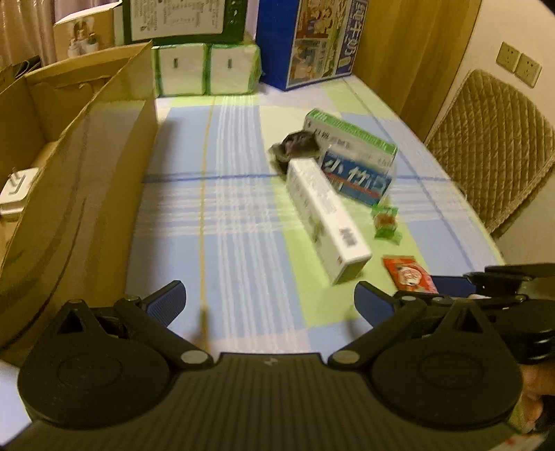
What's the camera depth reading for the spot at x=345, y=246, in millimetres? Number only.
195
Which is farther out, the cardboard box at x=87, y=180 or the spot at x=369, y=206?
spot at x=369, y=206
Camera distance of the spot at x=183, y=92, in millimetres? Number only.
400
Check the photo: how much farther is the spot at x=237, y=103 than the spot at x=194, y=313, in millimetres? Number only.
218
Which is at a greater distance from the camera, the spot at x=176, y=23 or the spot at x=481, y=210?
spot at x=481, y=210
Tell me the distance between the cardboard box at x=87, y=180 and the spot at x=194, y=313. In millimetres, please. Number only.
123
